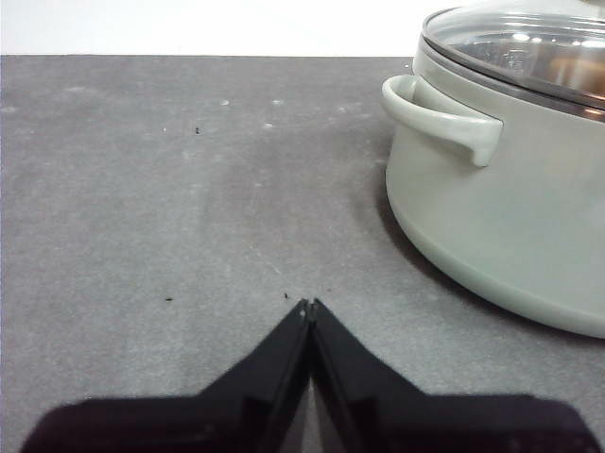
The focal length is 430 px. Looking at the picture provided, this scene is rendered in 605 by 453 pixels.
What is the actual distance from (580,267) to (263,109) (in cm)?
38.8

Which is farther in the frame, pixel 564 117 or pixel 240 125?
pixel 240 125

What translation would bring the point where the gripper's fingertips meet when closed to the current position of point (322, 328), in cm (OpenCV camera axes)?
(0.3, -0.1, -2.5)

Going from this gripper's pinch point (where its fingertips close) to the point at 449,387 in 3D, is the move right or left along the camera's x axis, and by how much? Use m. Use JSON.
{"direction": "right", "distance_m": 0.073}

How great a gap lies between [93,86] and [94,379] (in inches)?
17.53

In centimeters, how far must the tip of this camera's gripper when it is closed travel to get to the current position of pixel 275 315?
13.0

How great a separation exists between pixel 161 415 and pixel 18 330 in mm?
237

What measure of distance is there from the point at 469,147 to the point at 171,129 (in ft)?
1.105

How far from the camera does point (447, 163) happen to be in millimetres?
233

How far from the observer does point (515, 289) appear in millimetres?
235

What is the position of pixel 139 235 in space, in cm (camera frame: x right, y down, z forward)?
(-12.3, 0.6, 31.2)

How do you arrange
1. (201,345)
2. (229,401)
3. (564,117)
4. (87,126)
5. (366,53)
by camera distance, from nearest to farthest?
(229,401), (564,117), (201,345), (87,126), (366,53)

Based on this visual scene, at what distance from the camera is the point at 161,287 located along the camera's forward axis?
272 millimetres

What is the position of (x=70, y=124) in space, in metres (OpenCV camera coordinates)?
(-0.251, -0.108, 0.454)

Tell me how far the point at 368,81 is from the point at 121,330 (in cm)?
49.3

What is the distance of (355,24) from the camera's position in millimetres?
690

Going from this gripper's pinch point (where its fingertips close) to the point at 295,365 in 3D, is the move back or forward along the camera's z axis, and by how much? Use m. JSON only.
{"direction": "back", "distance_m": 0.037}

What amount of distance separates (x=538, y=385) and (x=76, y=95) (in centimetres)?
54.8

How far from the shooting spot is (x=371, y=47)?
2.350 ft

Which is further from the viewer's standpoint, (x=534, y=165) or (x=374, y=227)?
(x=374, y=227)

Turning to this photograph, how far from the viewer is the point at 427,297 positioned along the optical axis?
0.276m

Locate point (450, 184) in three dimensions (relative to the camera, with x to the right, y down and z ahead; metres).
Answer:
(0.078, -0.024, 0.237)

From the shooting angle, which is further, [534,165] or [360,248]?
[360,248]

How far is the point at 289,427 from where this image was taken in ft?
0.306

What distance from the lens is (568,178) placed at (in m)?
0.196

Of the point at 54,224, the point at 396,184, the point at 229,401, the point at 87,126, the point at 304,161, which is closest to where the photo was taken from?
the point at 229,401

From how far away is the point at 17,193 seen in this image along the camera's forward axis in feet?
1.132
